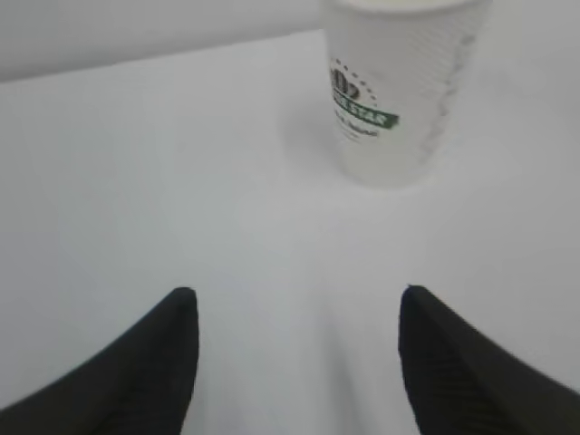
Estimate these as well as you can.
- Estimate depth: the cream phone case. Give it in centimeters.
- Cream phone case not found
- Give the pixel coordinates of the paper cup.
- [394, 90]
